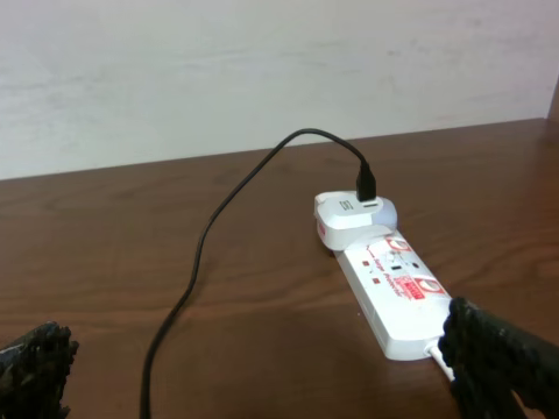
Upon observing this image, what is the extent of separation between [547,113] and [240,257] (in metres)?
0.609

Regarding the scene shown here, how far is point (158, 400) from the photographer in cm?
25.1

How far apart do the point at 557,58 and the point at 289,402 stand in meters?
0.676

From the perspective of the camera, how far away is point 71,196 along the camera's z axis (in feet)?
1.665

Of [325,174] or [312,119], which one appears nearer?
[325,174]

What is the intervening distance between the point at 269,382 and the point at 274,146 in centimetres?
42.3

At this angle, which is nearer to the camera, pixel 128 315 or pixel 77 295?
pixel 128 315

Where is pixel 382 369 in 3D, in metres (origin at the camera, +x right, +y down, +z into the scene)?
(0.071, 0.112, 0.271)

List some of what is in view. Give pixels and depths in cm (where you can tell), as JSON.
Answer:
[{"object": "black cable", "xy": [200, 249]}, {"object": "socket", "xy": [397, 285], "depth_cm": 30.6}]

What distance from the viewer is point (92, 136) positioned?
0.557m

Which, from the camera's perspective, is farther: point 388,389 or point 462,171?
point 462,171

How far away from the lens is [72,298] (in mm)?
336

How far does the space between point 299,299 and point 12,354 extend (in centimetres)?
27.3

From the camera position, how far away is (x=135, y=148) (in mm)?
581

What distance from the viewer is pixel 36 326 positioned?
0.308 m

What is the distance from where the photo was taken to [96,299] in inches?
13.16

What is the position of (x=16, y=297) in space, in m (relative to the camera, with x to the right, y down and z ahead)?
(-0.253, 0.085, 0.339)

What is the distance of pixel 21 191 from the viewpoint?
0.528 m
